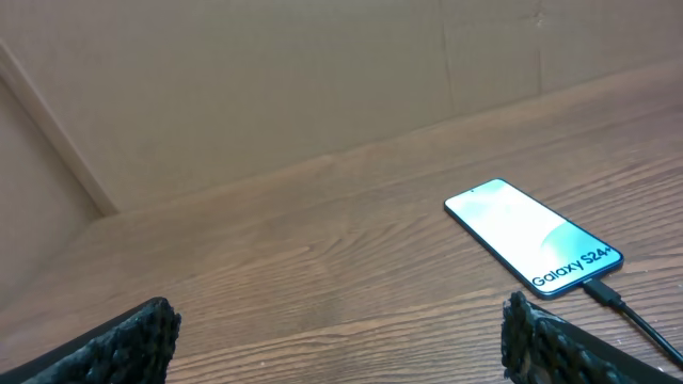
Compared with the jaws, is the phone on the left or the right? right
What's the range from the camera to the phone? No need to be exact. 0.29 m
